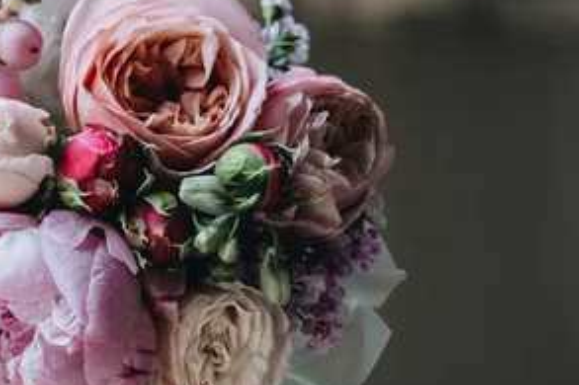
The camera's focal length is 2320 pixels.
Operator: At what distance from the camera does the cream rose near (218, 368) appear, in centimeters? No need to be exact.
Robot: about 79 centimeters
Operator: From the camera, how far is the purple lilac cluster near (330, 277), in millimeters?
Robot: about 819 millimeters
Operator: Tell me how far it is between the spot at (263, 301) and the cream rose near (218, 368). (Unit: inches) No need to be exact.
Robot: about 1 inch
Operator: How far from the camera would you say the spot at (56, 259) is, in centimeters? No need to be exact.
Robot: about 77 centimeters
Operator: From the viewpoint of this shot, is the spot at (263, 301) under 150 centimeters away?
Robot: yes
